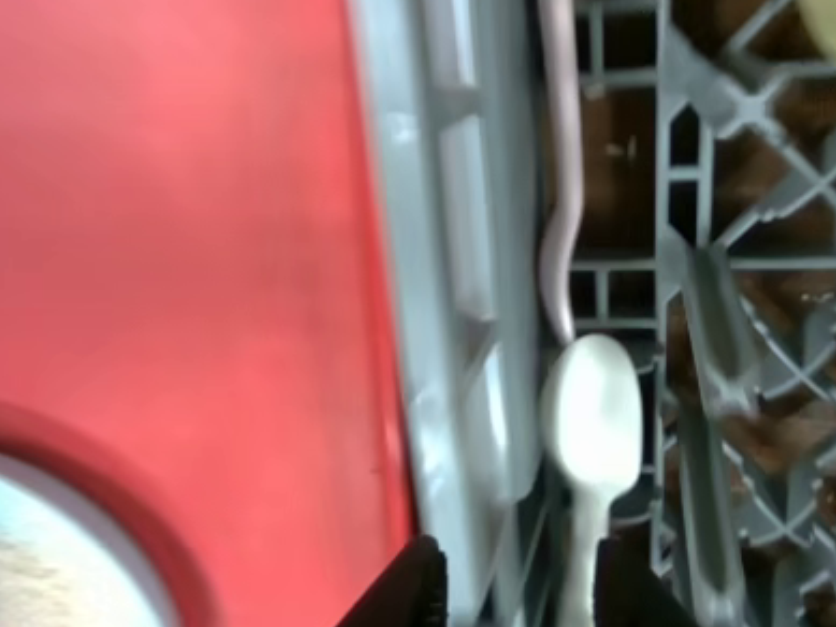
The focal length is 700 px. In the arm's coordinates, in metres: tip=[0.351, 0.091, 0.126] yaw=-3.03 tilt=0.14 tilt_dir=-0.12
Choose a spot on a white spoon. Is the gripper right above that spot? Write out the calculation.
White spoon: pixel (594, 402)
Going straight down, the gripper lands at: (573, 296)
Error right in the image ≈ 0.007 m
Error up in the image ≈ -0.024 m
Image right, in the arm's axes = (cos(yaw), sin(yaw)) = (cos(-3.03), sin(-3.03)) = (-0.994, -0.111)
Image up, in the arm's axes = (-sin(yaw), cos(yaw)) = (0.111, -0.994)
Move = error right × image right + error up × image up = 0.007 × (-0.994, -0.111) + (-0.024) × (0.111, -0.994) = (-0.010, 0.023) m
Target = tip + move = (0.351, 0.091) + (-0.010, 0.023) = (0.341, 0.114) m
Length of the move = √((-0.010)² + 0.023²) = 0.025 m
Lined up (within 0.02 m)? 0.025 ≥ 0.02, so no
